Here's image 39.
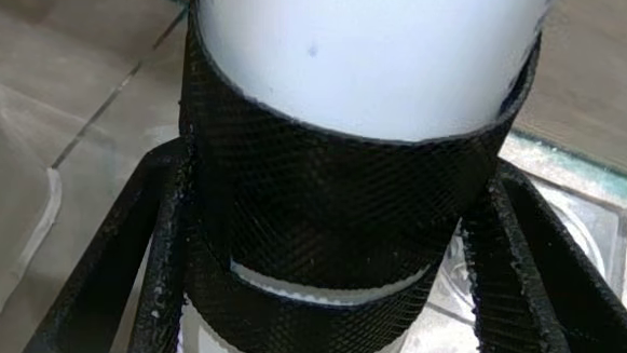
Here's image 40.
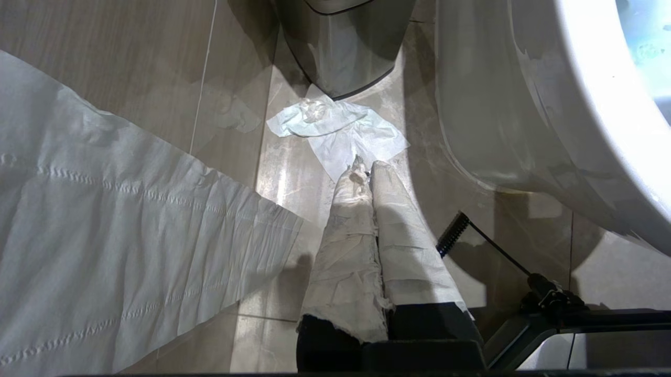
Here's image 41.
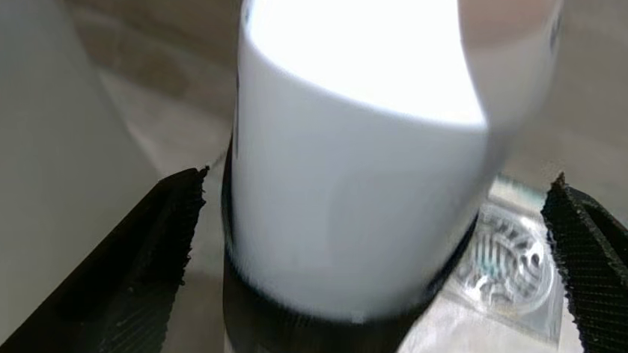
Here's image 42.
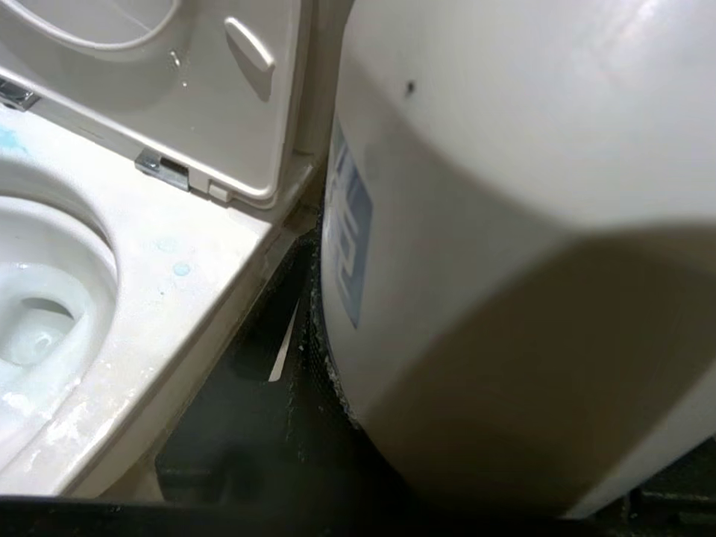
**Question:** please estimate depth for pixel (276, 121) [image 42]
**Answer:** ~391 millimetres

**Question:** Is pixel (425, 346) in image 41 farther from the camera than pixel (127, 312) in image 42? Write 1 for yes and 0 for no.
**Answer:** 0

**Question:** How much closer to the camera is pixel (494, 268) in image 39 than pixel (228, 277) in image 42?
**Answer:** 349 millimetres

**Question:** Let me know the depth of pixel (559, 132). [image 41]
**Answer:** ~336 millimetres

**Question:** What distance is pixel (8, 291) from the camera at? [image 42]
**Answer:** ~557 millimetres

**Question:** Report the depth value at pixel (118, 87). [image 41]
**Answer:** ~432 millimetres

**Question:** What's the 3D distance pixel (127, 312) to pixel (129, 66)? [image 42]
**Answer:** ~202 millimetres

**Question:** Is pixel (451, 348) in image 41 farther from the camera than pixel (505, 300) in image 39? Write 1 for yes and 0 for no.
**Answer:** 1

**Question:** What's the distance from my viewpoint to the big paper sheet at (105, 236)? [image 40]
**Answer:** ~126 millimetres

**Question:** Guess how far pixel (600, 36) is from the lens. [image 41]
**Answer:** ~282 millimetres

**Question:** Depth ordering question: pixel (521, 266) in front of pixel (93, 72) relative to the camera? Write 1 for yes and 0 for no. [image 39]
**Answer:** 1

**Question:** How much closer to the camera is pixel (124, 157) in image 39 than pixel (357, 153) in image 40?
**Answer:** 310 millimetres

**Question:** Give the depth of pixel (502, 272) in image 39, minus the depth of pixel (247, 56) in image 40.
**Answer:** -431 millimetres

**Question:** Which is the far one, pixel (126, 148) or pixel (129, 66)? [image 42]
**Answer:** Pixel (126, 148)

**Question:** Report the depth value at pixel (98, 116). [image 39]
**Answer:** ~359 millimetres

